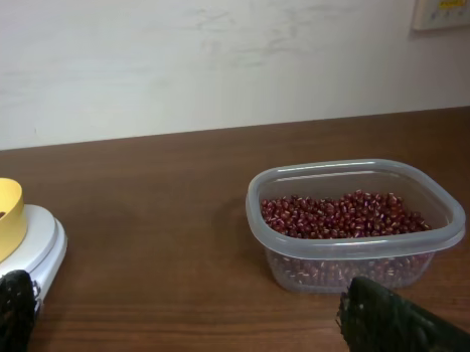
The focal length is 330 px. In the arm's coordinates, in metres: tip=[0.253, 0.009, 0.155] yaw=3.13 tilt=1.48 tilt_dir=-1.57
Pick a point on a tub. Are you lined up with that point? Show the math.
Tub: at (346, 170)
Going straight down, the gripper lands: below the image
Error right in the image ≈ 0.139 m
Error up in the image ≈ 0.217 m
Image right, in the arm's axes = (cos(yaw), sin(yaw)) = (cos(3.13), sin(3.13)) = (-1.000, 0.012)
Image up, in the arm's axes = (-sin(yaw), cos(yaw)) = (-0.012, -1.000)
Move = error right × image right + error up × image up = 0.139 × (-1.000, 0.012) + 0.217 × (-0.012, -1.000) = (-0.142, -0.215) m
Goal = tip + move = (0.253, 0.009) + (-0.142, -0.215) = (0.111, -0.206) m
Length of the move = √((-0.142)² + (-0.215)²) = 0.258 m
Lined up (within 0.02 m)? 0.258 ≥ 0.02, so no
